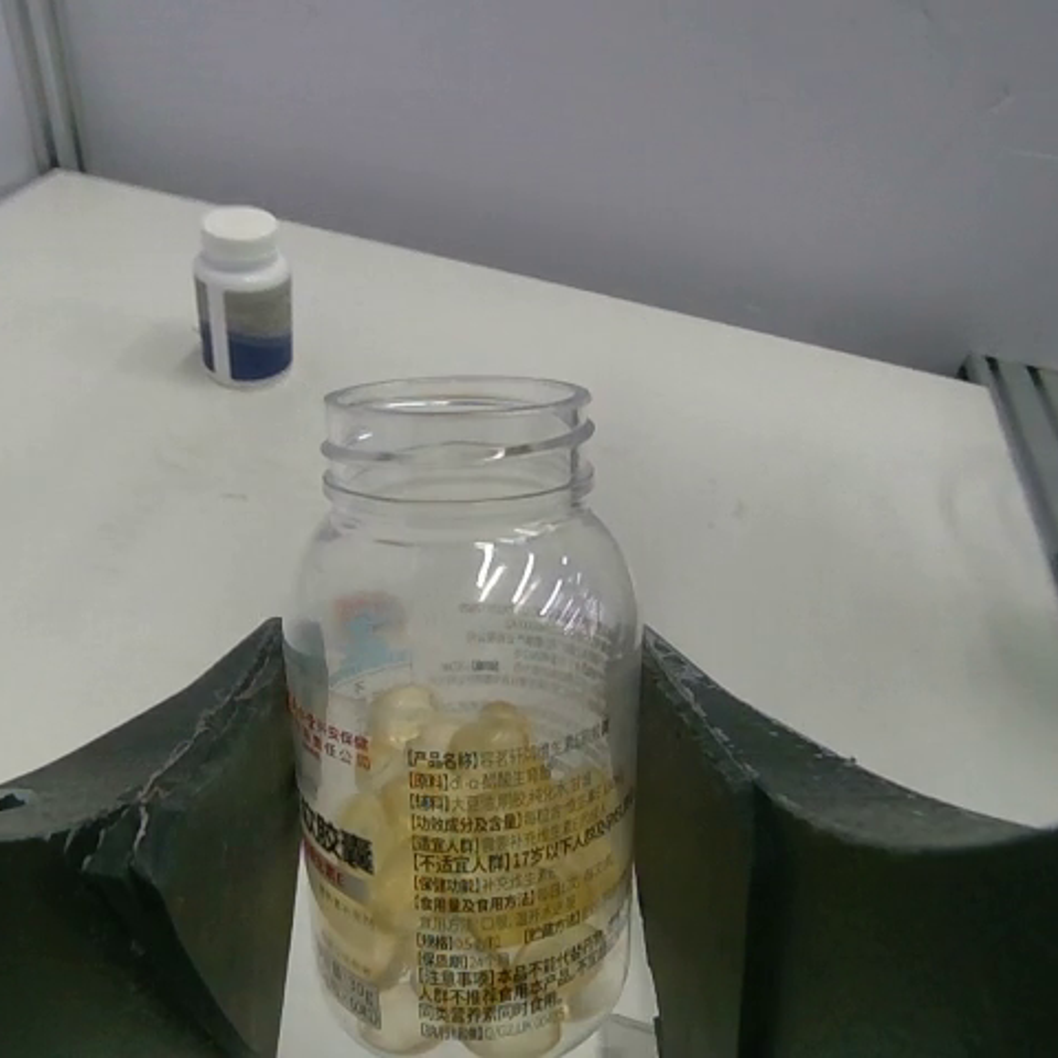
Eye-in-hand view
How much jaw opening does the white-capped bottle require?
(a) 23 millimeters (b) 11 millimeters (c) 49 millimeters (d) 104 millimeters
c
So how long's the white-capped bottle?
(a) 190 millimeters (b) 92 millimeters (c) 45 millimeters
b
